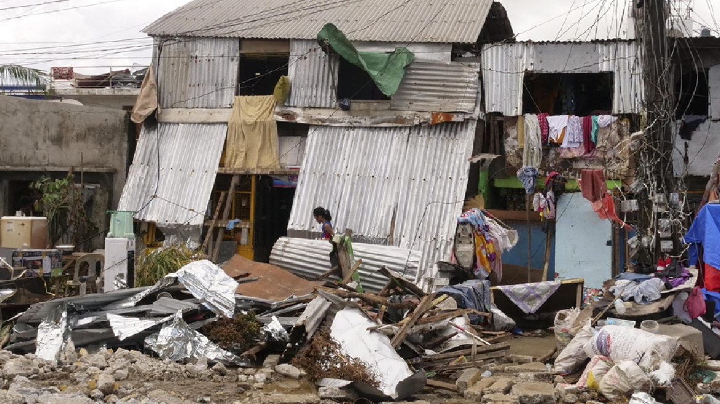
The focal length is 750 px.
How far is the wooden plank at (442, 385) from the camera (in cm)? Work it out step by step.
Edges: (426, 382), (457, 388)
Real size ≈ 36.4 cm
Size in the image = sqrt((457 - 426)^2 + (388 - 382)^2) = 32 px
Depth = focal length * real size / size in the image = 750 * 36.4 / 32 = 853.1 cm
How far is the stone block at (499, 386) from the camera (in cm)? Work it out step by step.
Edges: (486, 389), (510, 391)
Real size ≈ 25.7 cm
Size in the image = sqrt((510 - 486)^2 + (391 - 389)^2) = 24 px
Depth = focal length * real size / size in the image = 750 * 25.7 / 24 = 803.1 cm
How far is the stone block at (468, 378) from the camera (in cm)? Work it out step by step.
Edges: (456, 388), (481, 371)
Real size ≈ 34.1 cm
Size in the image = sqrt((481 - 456)^2 + (388 - 371)^2) = 30 px
Depth = focal length * real size / size in the image = 750 * 34.1 / 30 = 852.5 cm
